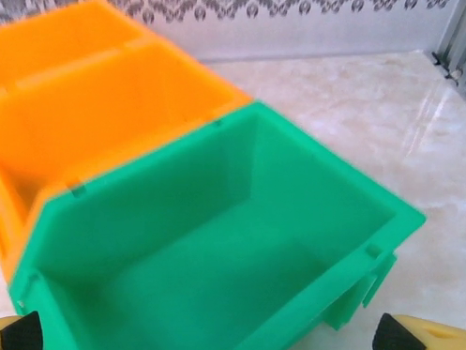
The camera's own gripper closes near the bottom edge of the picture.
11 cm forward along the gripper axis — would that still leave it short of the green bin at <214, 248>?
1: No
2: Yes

2

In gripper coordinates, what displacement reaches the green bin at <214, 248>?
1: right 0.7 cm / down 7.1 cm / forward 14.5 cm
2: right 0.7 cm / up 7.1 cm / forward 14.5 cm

1

